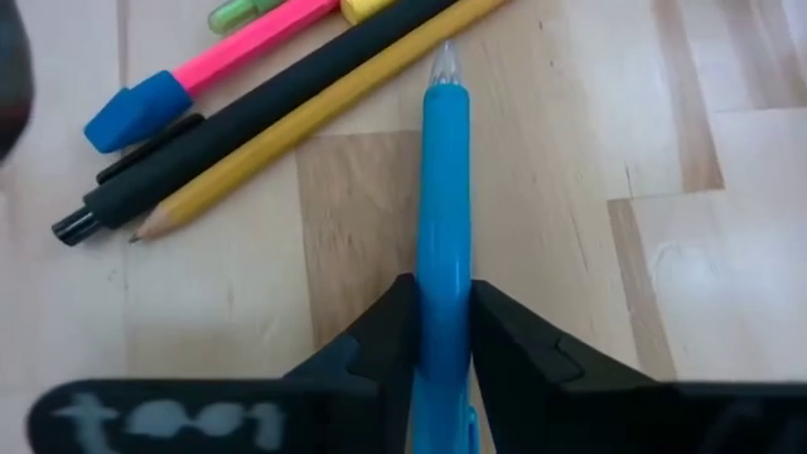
> Distance between end-effector fingertips and the blue pen in centimetres? Just the number.
3.4
